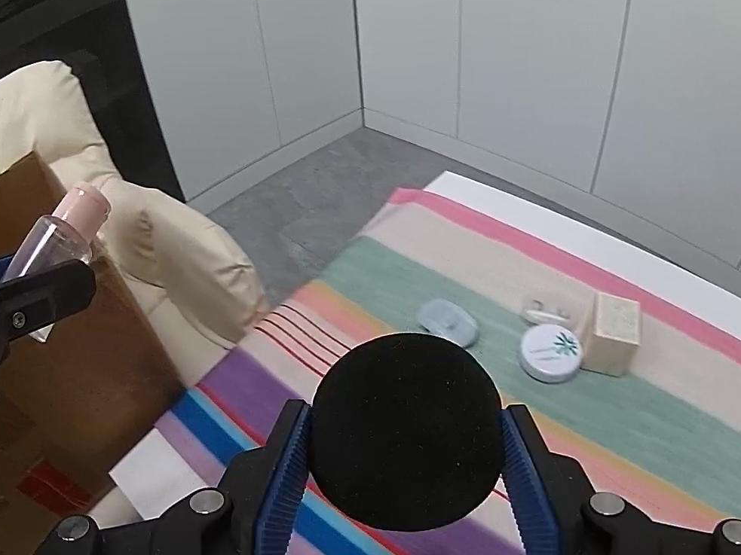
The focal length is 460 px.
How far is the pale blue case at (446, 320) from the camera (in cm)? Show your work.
Real size ≈ 5.9 cm
Edges: (419, 308), (478, 334)
Apparent size = √((478 − 419)² + (334 − 308)²) = 64 px
Depth = focal length × real size / apparent size = 460 × 5.9 / 64 = 42.4 cm
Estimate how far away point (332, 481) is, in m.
0.11
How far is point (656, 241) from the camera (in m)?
1.13
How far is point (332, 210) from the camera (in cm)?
131.6
